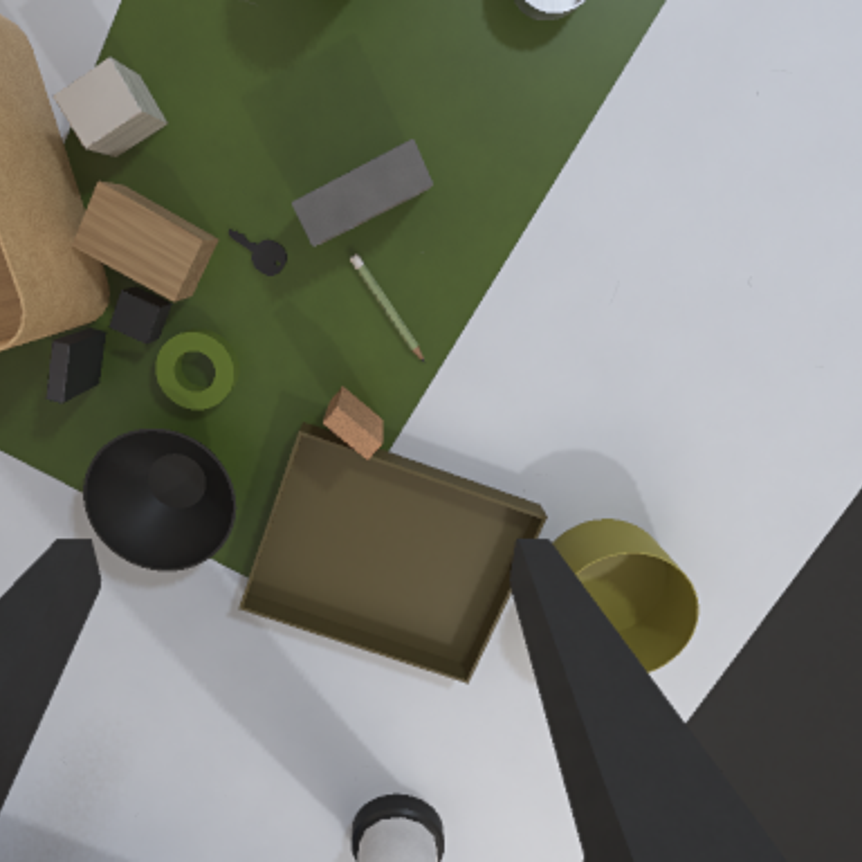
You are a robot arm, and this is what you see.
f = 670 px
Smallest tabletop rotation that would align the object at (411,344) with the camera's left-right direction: 57°
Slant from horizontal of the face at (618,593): 0°
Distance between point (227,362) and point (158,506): 5.6 in
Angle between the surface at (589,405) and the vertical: 90°
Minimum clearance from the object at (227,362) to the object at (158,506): 0.9 in
